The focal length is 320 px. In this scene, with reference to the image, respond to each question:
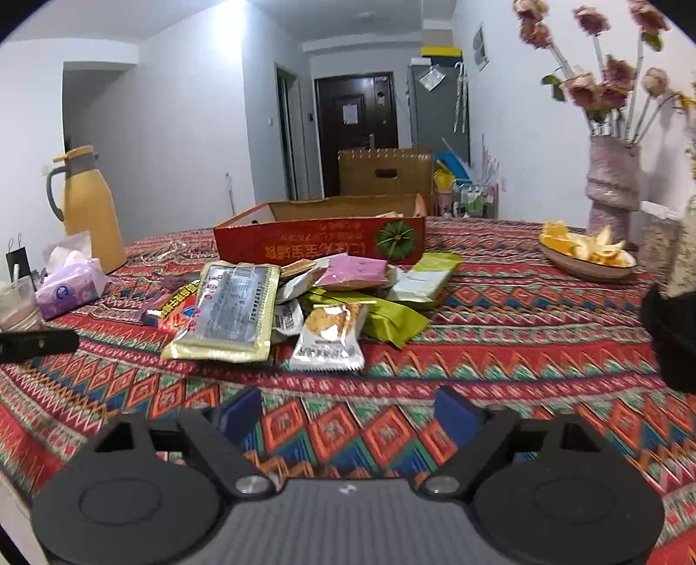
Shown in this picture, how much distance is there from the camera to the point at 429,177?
1199 millimetres

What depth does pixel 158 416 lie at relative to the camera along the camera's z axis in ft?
0.704

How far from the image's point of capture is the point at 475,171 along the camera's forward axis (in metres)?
2.468

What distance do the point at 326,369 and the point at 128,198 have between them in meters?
3.980

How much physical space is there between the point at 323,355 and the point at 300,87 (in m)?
4.639

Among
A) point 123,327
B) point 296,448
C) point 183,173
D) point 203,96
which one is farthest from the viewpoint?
point 183,173

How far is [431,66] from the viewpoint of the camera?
2.299 m

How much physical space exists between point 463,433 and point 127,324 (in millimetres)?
421

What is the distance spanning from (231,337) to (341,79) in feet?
16.562

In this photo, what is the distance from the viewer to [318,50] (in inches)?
140.04

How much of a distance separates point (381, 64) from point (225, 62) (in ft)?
8.498

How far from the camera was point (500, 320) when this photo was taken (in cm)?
30.3

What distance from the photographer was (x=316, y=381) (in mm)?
249

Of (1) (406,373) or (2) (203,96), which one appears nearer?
(1) (406,373)

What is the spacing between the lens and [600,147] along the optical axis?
435 millimetres

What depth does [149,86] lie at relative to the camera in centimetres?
227.5

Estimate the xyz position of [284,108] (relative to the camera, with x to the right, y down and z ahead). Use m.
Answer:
(-0.786, -2.492, 3.280)

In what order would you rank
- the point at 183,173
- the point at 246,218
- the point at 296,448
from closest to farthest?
the point at 296,448 < the point at 246,218 < the point at 183,173

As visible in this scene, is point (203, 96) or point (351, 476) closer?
point (351, 476)

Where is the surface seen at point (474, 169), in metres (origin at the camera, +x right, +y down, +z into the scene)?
(1.110, -1.284, 2.518)

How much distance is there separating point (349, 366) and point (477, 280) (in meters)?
0.233

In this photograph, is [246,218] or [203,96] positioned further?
[203,96]

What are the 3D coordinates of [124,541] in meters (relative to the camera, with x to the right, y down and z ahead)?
(-0.036, 0.037, 0.032)
